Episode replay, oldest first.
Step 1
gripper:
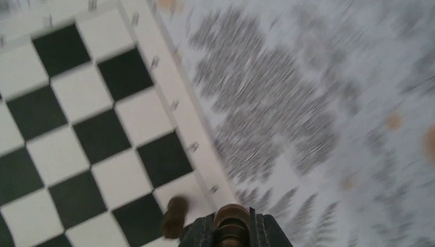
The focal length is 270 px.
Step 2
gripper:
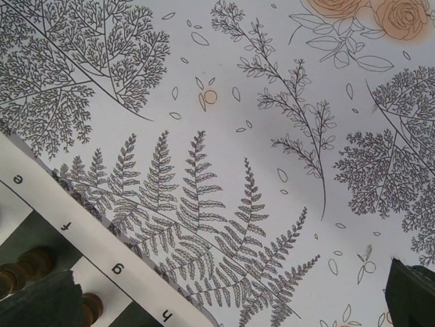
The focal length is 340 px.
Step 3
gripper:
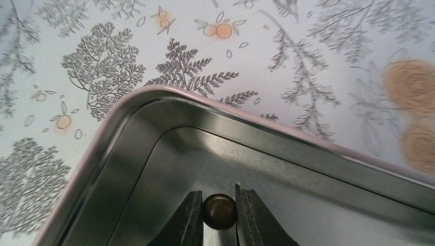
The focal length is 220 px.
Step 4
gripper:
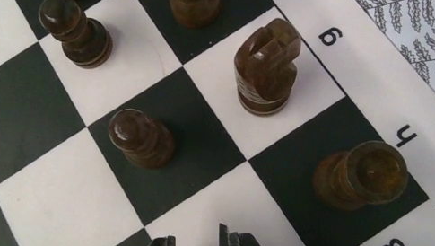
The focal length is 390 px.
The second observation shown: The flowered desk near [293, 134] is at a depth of 18.4 cm.
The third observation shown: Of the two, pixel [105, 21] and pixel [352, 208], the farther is pixel [105, 21].
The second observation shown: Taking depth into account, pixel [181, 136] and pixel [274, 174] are 5.5 cm apart.
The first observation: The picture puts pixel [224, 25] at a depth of 22.5 cm.
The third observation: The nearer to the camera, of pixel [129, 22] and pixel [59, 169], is pixel [59, 169].
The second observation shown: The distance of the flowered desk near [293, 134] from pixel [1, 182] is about 16.2 cm.
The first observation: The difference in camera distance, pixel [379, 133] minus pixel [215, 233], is 14.8 cm.
